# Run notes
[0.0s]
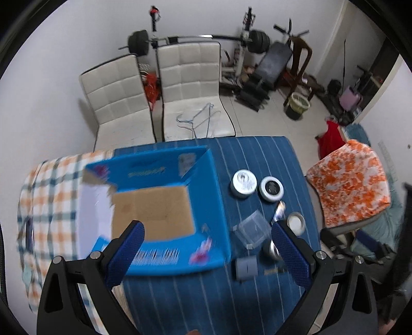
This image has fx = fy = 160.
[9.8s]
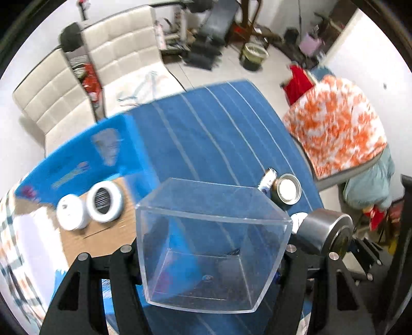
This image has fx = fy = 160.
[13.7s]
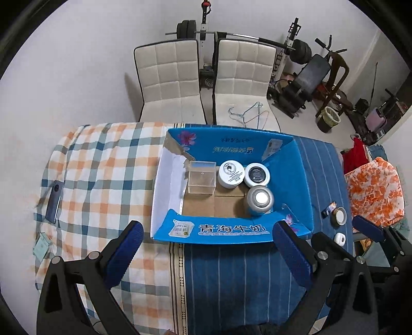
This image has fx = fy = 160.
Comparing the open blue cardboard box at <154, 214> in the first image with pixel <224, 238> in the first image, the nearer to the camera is pixel <224, 238> in the first image.
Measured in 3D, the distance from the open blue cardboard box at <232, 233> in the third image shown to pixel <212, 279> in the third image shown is 14.3 cm.
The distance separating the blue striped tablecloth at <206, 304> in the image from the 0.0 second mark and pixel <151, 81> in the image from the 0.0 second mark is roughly 182.6 cm.
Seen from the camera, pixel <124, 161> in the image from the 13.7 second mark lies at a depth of 44.3 cm.
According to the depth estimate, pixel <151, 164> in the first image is 36.1 cm from the camera.
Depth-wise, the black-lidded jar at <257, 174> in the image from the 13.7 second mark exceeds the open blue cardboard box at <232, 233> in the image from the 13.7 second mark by 9.7 cm.
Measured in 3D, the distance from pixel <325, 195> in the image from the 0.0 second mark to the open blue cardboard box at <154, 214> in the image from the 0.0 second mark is 86.7 cm.
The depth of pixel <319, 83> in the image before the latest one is 45.9 cm.
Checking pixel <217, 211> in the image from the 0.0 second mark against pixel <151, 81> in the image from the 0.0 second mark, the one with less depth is pixel <217, 211> in the image from the 0.0 second mark.
